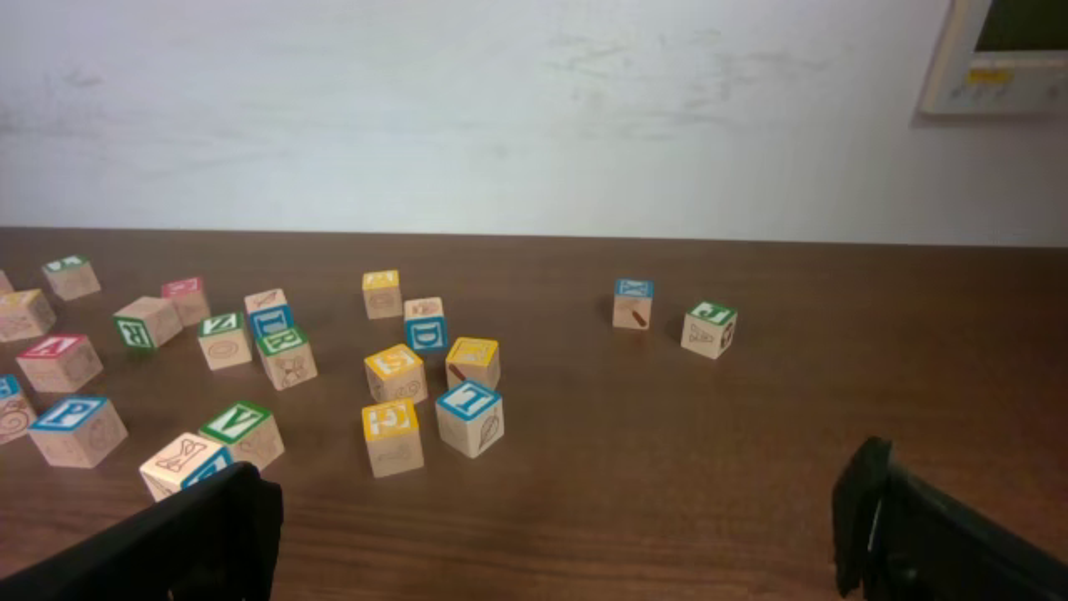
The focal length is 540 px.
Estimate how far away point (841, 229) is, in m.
0.598
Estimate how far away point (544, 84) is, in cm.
54.8
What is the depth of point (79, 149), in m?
0.625
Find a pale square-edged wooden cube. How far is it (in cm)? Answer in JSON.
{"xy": [391, 423], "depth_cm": 31.6}
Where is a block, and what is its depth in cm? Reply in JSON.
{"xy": [79, 431], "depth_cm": 31.8}
